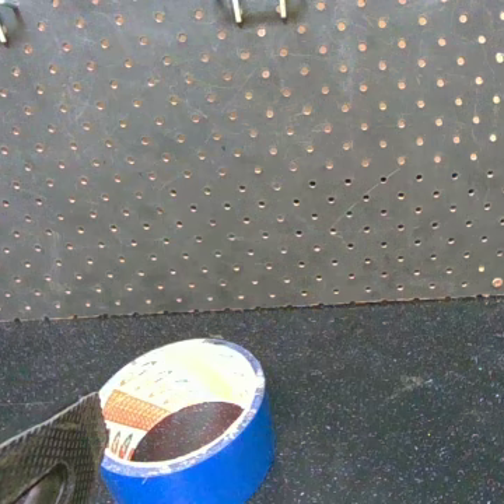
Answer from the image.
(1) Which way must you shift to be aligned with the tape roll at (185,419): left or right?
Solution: left
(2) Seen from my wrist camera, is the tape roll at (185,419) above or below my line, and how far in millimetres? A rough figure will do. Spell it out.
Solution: down by one hundred forty-six millimetres
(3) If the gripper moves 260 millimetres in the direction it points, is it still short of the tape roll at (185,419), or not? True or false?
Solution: false
